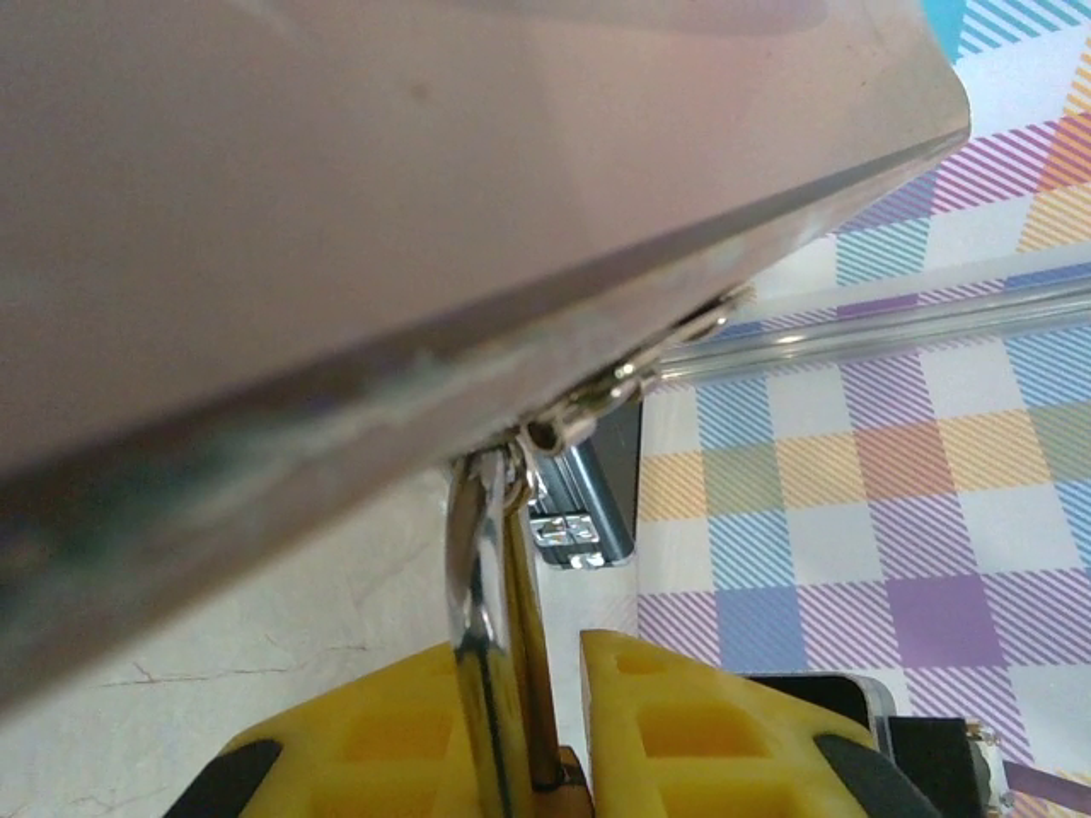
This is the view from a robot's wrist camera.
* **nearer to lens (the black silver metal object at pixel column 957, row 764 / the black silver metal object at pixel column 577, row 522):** the black silver metal object at pixel column 957, row 764
